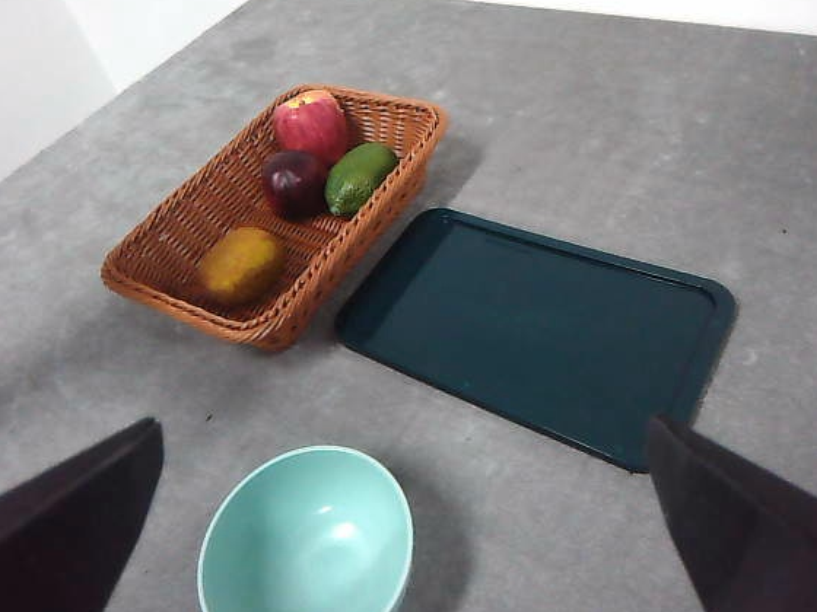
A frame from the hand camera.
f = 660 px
Input: Turn this photo upside down. Is the gripper then to the right or left of the yellow-brown fruit?
Output: Left.
Input: If the yellow-brown fruit were dragged vertically to the bottom of the photo, would the bottom-right quarter contain it?
Output: No.
